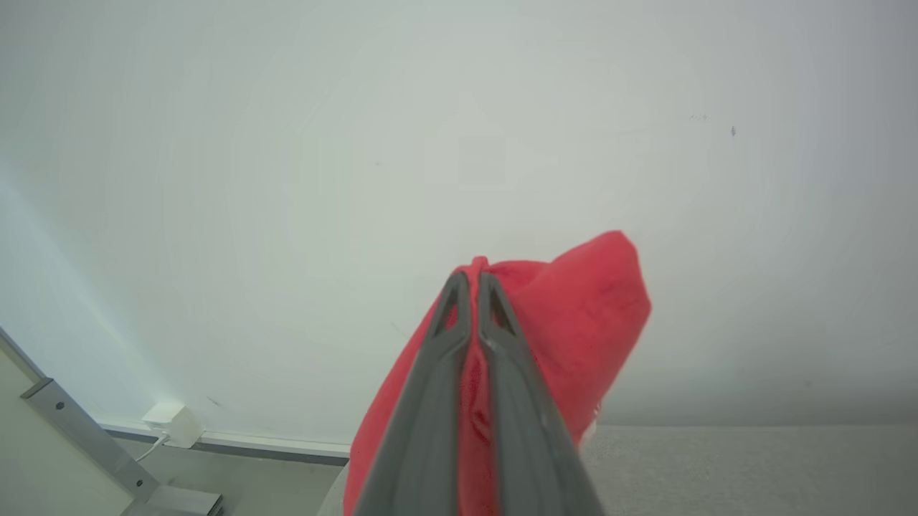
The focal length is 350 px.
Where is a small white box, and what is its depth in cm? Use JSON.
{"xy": [170, 418], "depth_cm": 67.2}
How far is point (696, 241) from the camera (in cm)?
35.8
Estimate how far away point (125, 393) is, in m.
0.707
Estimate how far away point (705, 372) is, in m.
0.420
